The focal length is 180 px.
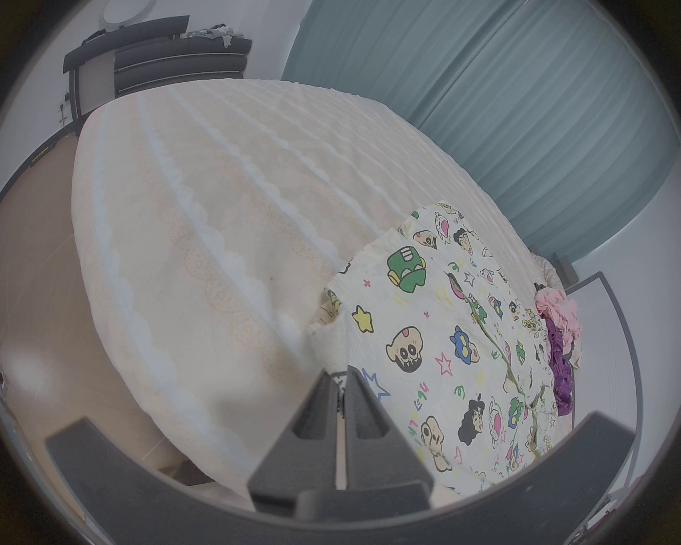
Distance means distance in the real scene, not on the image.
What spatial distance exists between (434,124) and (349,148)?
1322mm

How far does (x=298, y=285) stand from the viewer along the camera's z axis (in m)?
0.136

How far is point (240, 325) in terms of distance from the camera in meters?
0.104

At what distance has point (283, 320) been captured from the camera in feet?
0.388

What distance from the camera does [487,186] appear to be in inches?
41.89

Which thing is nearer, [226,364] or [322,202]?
[226,364]

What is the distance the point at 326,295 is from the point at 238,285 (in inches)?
2.54

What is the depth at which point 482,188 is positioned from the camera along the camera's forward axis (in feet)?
3.584

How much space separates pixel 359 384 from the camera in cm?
7.1

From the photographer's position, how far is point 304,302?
0.132m

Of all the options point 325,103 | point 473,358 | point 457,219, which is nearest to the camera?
point 473,358

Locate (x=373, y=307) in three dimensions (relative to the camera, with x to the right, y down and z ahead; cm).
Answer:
(2.9, 3.0, 15.2)

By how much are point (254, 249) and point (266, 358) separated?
3.12 inches

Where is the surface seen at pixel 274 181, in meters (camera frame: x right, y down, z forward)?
(-0.070, -0.098, 0.180)

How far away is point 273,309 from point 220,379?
0.055 metres

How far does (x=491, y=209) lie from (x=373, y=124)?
669 millimetres

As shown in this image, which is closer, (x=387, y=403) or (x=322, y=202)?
(x=387, y=403)

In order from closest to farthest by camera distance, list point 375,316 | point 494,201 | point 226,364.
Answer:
point 226,364
point 375,316
point 494,201

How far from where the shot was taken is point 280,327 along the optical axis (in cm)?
11.5

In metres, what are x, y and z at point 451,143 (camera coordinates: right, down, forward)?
(0.824, -0.948, 1.047)

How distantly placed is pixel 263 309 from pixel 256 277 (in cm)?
2.4

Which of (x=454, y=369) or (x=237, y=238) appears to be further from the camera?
(x=454, y=369)

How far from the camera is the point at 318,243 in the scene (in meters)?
0.166
